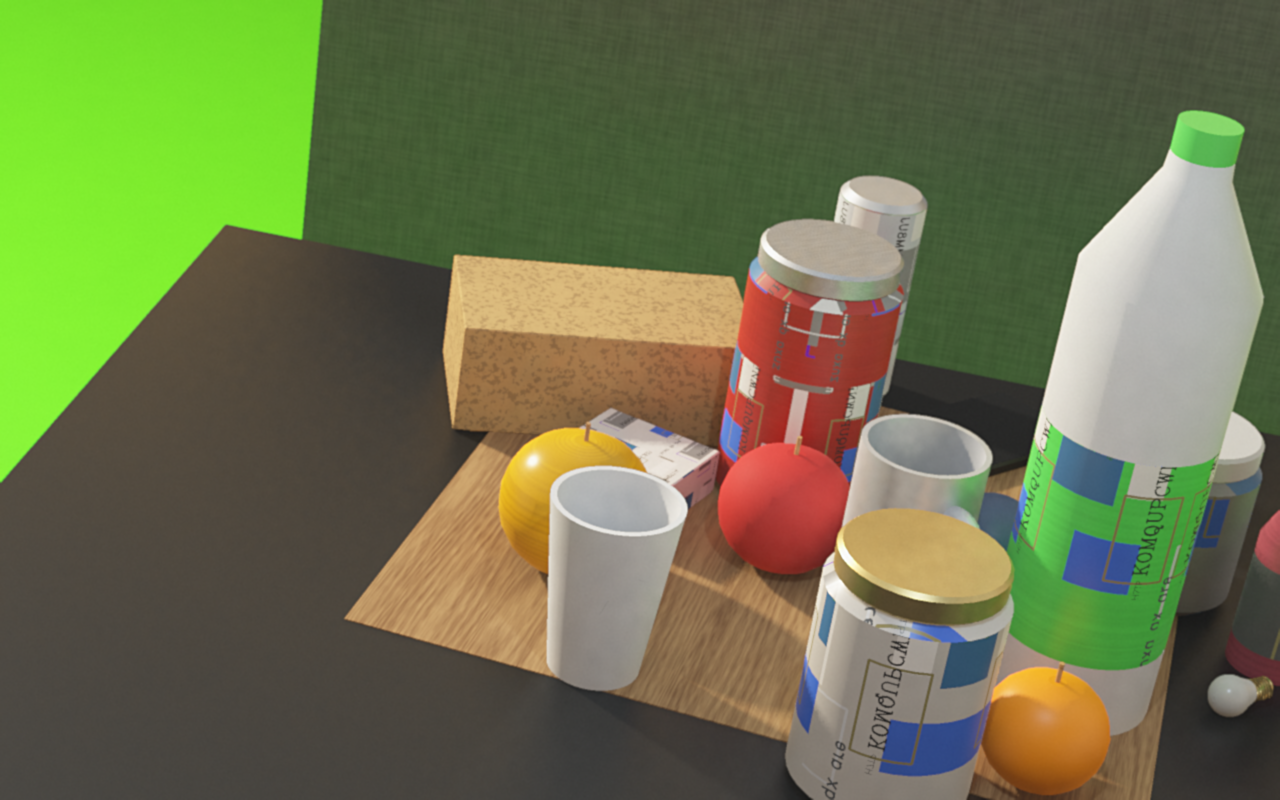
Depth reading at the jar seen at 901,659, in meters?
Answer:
1.08 m
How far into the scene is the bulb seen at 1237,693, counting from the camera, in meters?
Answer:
1.24 m
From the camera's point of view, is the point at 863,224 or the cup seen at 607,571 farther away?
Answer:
The point at 863,224
